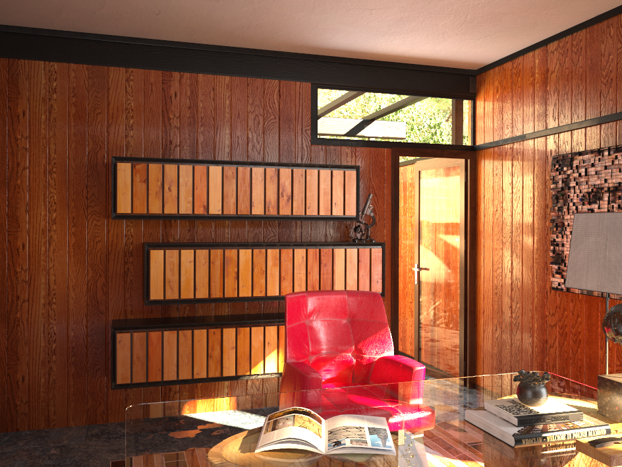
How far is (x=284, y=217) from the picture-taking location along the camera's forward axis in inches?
156

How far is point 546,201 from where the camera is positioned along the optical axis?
3938 mm

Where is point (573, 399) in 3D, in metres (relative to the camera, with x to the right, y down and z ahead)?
(1.04, 0.65, 2.32)

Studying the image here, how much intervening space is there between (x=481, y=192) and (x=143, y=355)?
2.82 m

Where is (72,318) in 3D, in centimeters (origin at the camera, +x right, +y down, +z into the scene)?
(-156, 55, 382)

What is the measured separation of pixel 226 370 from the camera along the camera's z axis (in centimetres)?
382

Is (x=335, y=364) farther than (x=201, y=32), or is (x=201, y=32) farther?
(x=201, y=32)

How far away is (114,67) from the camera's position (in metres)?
3.88

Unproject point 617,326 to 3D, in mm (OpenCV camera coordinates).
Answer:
(1076, 327, 2061)

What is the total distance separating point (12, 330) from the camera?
3714 millimetres

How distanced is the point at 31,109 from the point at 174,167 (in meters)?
1.00

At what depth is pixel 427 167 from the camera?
5.19m

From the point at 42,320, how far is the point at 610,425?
10.7 ft

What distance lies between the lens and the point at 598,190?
341 centimetres

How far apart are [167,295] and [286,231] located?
1.01 meters

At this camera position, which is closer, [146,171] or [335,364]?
[335,364]

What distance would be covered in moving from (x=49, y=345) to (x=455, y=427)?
2826mm

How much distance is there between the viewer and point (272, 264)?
12.8 feet

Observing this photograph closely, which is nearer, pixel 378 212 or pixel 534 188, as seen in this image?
pixel 534 188

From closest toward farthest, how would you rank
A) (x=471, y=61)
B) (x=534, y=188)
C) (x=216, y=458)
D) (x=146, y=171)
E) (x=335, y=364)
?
(x=216, y=458) → (x=335, y=364) → (x=146, y=171) → (x=534, y=188) → (x=471, y=61)

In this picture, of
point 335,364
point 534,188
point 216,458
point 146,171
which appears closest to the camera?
point 216,458

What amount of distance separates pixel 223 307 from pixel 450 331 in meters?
1.99

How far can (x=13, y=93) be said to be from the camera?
370 centimetres
